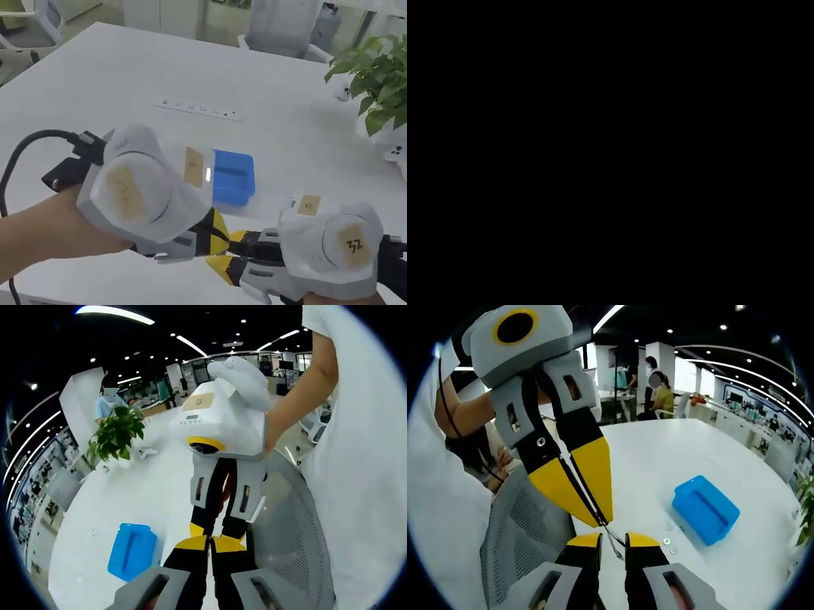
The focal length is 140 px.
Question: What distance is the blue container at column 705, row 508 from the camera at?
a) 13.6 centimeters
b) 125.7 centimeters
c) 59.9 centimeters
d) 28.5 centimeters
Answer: d

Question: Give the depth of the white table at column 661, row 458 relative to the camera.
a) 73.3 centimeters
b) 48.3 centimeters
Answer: b

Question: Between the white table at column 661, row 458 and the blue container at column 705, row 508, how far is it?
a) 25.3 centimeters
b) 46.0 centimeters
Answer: a

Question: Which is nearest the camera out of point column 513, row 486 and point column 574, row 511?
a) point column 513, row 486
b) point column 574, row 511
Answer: b

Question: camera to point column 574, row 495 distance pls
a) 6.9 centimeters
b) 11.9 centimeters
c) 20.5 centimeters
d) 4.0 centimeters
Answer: a

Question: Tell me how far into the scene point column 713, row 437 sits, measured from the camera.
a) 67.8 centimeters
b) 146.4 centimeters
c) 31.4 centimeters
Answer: a

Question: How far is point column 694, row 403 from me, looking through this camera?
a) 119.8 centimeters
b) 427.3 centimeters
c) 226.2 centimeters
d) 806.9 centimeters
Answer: c

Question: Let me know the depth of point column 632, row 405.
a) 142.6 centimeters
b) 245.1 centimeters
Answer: b

